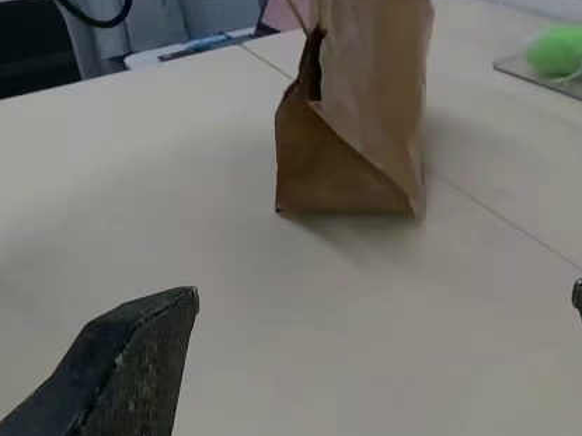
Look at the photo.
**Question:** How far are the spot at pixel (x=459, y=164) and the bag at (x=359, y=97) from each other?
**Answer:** That's roughly 0.125 m.

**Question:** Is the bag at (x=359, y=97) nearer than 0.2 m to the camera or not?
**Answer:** no

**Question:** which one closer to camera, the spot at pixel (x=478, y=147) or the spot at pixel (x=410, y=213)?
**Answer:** That's the spot at pixel (x=410, y=213).

